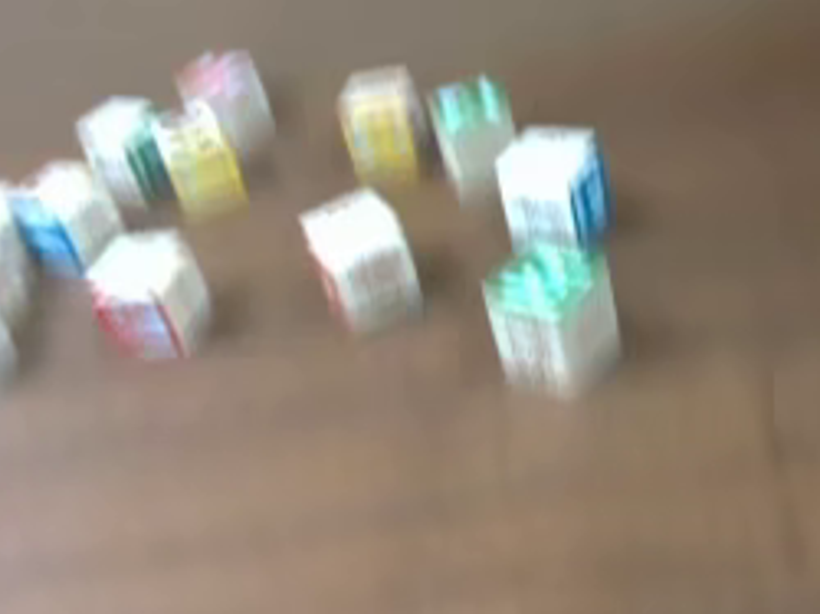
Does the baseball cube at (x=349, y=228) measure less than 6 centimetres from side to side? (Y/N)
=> Y
